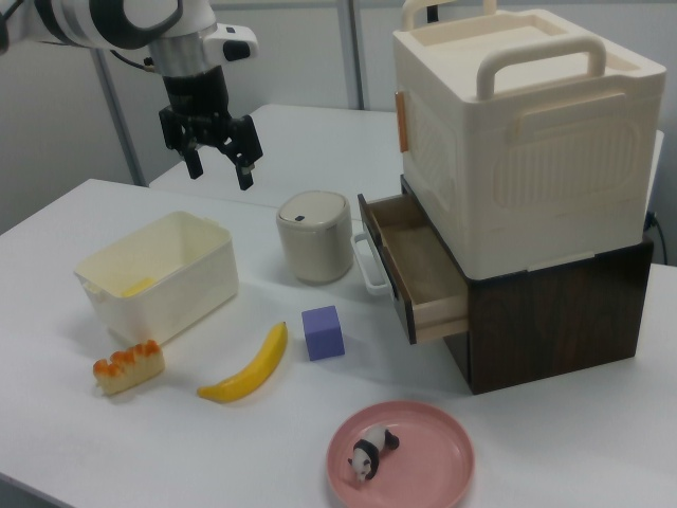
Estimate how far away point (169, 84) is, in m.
0.795
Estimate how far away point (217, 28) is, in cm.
78.7
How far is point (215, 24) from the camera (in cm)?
77.6
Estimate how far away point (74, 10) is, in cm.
65.9
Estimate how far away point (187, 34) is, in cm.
74.8
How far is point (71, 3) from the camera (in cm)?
65.8
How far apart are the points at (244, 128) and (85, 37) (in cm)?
21.5
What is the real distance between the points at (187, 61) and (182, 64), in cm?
0.7
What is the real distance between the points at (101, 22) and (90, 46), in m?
0.061
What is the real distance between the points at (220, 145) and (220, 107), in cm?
5.0
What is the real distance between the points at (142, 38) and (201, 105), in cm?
13.1
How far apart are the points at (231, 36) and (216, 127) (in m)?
0.118
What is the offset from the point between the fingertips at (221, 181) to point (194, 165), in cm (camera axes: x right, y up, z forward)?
-4.1, 2.3, 0.8
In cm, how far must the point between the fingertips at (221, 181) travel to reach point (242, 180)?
5.3
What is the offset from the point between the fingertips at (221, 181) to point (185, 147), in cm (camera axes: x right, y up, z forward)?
-4.4, 4.3, -2.8
